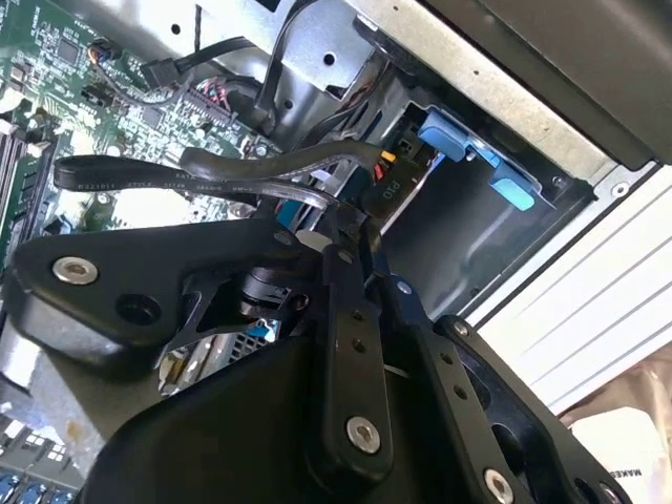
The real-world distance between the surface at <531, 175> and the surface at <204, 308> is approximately 0.12 metres.
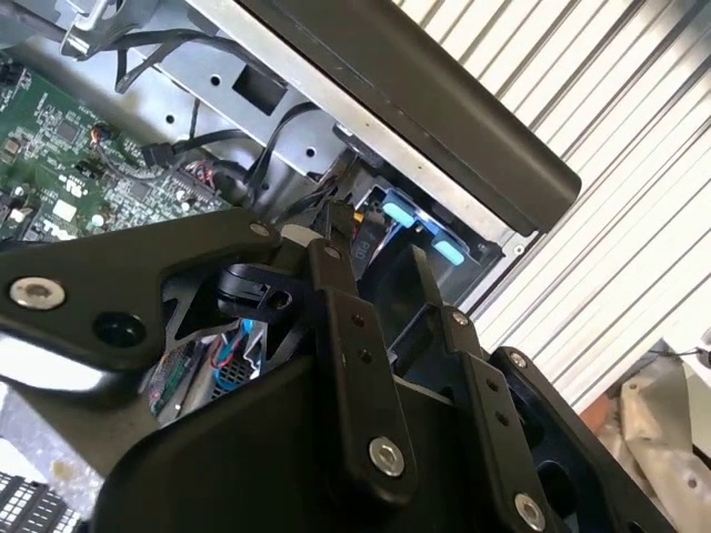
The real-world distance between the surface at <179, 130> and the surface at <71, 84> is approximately 0.08 metres.
